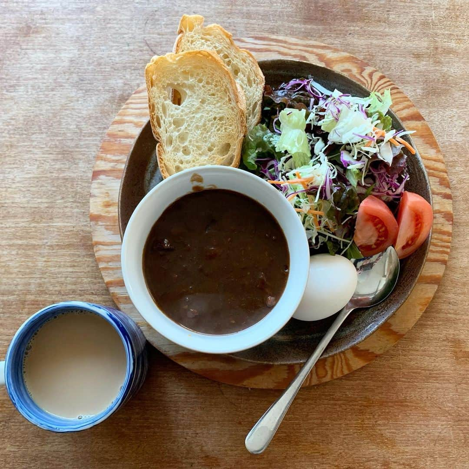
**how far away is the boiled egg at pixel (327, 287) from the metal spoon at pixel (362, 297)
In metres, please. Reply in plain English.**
Straight-line distance, the metal spoon at pixel (362, 297) to the boiled egg at pixel (327, 287): 0.036m.

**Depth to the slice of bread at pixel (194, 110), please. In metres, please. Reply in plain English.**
The camera sees the slice of bread at pixel (194, 110) at a depth of 0.453m.

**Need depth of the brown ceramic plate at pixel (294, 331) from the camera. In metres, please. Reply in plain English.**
From where the picture was taken, the brown ceramic plate at pixel (294, 331) is about 0.459m away.

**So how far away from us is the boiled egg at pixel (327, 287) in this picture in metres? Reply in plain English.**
From the lens, the boiled egg at pixel (327, 287) is about 0.434m away.

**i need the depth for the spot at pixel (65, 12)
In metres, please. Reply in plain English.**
The spot at pixel (65, 12) sits 0.520m from the camera.

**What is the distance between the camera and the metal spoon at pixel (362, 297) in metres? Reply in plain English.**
The metal spoon at pixel (362, 297) has a depth from the camera of 0.454m.

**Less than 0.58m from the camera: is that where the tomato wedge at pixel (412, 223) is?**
Yes.

